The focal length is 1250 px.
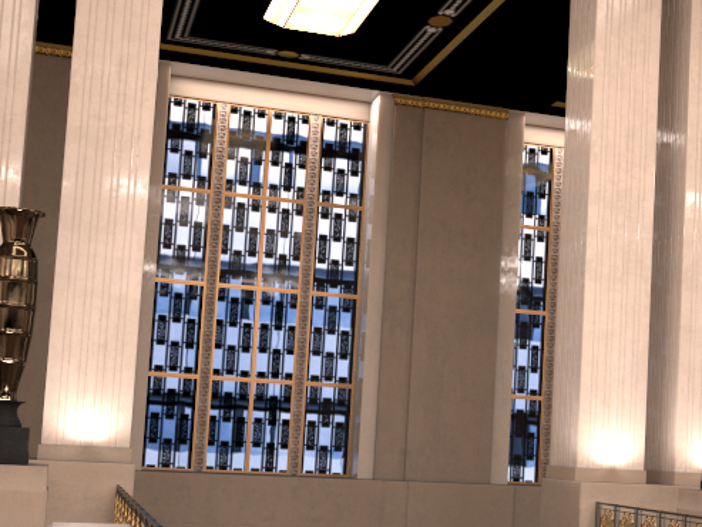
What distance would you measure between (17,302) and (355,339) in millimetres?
9833

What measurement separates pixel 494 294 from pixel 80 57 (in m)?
9.08

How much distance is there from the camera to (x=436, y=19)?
15801 mm

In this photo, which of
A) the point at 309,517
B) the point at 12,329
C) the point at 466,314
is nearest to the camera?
the point at 12,329

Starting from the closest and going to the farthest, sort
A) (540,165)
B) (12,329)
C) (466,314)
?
(12,329) → (466,314) → (540,165)

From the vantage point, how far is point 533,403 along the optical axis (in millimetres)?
19297

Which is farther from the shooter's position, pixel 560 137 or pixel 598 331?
pixel 560 137

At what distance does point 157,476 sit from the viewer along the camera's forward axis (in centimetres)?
1698

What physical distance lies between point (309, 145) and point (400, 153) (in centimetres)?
139

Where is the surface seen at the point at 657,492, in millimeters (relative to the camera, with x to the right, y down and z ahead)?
(2857, 2138, 11425)

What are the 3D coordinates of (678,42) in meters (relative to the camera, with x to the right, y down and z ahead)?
(3.34, -2.26, 12.65)

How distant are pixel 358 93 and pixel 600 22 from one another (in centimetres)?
706

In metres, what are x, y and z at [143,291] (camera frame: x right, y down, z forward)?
(-2.82, 0.40, 17.65)

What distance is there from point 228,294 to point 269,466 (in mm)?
2565

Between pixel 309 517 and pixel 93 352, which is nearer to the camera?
pixel 93 352

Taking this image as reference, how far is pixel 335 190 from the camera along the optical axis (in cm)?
1903

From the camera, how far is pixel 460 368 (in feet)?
60.5

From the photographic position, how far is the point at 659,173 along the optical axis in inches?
503

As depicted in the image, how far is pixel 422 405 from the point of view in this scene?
59.8 ft

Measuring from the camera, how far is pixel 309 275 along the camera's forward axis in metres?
18.8

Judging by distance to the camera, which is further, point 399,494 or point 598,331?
point 399,494

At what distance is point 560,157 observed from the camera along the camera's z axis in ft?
65.2

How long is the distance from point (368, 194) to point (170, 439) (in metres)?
4.58
